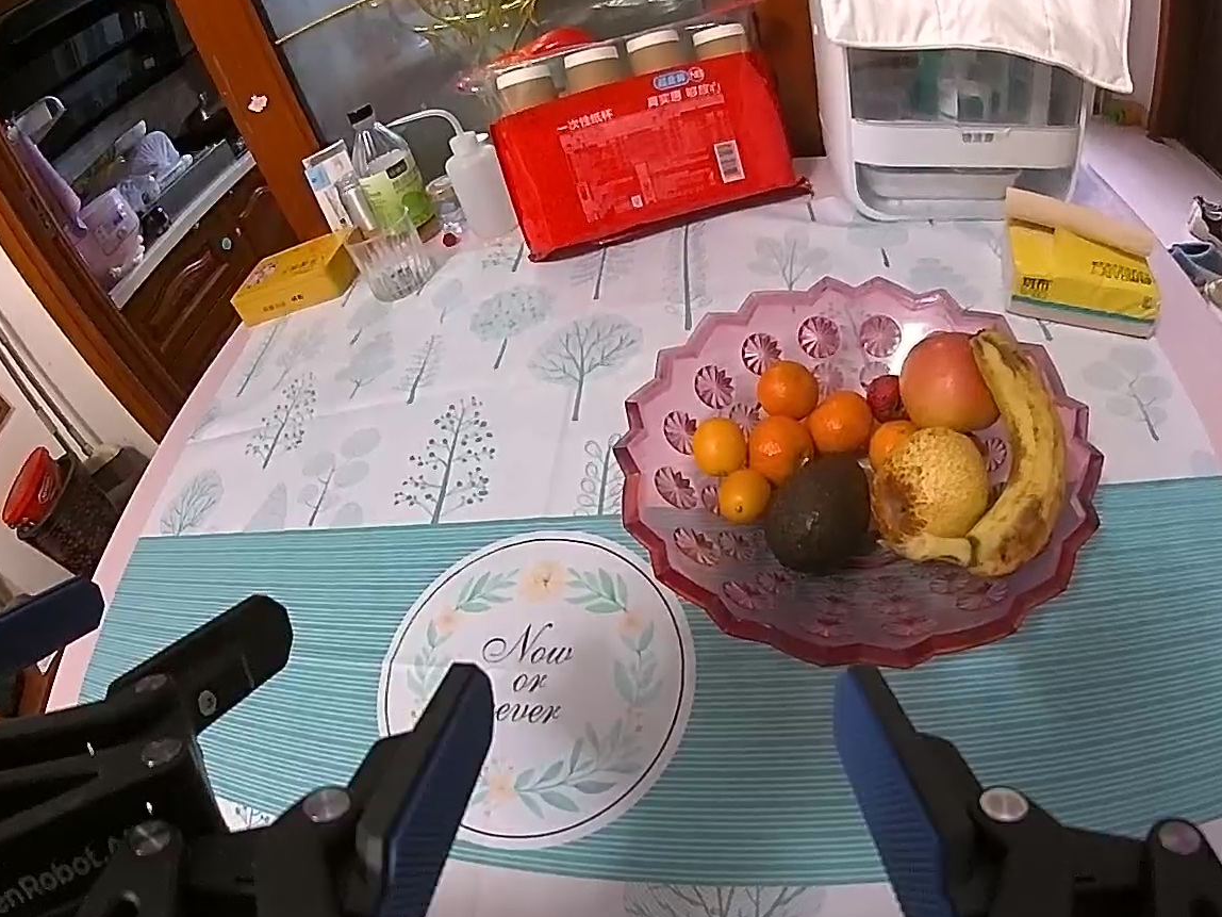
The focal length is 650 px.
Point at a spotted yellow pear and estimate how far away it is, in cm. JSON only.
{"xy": [932, 481], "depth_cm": 30.9}
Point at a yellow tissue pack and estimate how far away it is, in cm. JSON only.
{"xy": [1082, 274], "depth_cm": 41.5}
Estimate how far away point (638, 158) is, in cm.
56.7
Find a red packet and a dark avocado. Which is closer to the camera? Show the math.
Red packet: at (650, 167), depth ≈ 57.4 cm
Dark avocado: at (818, 513), depth ≈ 33.9 cm
Depths: 33.9 < 57.4
Closer to the camera: dark avocado
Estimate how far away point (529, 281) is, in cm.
62.4
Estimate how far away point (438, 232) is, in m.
0.742
